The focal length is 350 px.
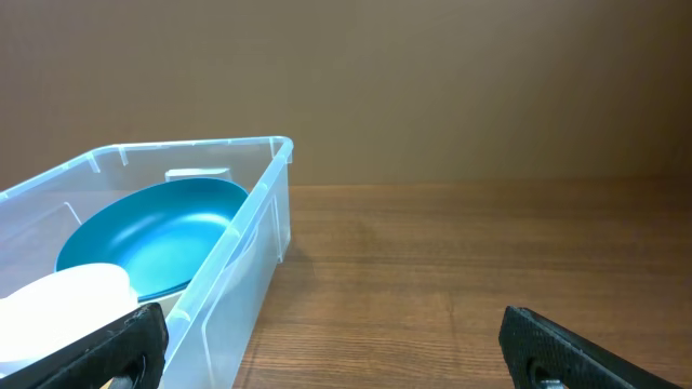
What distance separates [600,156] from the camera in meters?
0.570

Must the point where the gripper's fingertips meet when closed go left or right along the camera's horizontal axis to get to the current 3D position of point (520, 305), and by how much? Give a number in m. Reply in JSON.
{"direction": "right", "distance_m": 0.175}

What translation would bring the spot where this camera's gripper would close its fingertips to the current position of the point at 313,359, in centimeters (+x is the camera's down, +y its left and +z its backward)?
(10.9, 2.6, -20.8)

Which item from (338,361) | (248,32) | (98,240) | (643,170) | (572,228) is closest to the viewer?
(338,361)

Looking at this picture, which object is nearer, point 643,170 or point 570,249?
point 570,249

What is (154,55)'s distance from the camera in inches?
22.08

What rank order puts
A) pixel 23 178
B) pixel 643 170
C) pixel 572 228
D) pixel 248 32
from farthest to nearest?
pixel 23 178, pixel 643 170, pixel 248 32, pixel 572 228

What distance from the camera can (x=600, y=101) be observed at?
0.531 m

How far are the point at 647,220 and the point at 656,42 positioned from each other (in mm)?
253

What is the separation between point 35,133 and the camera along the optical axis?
64.4cm

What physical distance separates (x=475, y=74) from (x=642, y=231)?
30.6 centimetres

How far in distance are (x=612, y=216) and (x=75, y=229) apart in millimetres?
691

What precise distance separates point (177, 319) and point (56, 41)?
627 millimetres

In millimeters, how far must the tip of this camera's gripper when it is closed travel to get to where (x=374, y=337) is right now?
246

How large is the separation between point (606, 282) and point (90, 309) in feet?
1.477

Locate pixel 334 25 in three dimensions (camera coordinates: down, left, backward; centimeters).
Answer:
(-24.9, 1.2, -51.7)

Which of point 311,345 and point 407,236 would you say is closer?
point 311,345

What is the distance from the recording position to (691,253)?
1.297ft

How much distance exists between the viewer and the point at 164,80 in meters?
0.578

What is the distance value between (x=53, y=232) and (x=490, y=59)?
0.608 metres

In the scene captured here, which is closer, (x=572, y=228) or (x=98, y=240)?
(x=98, y=240)

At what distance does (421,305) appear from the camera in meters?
0.352

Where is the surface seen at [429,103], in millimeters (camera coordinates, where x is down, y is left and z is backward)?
(-143, -138, -556)

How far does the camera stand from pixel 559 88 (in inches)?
20.80

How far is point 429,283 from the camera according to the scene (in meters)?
0.381

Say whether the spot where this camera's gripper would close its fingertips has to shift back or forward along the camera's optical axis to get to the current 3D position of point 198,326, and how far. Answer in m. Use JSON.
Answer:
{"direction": "forward", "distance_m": 0.100}

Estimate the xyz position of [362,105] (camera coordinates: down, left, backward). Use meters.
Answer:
(-0.143, -0.032, -0.568)
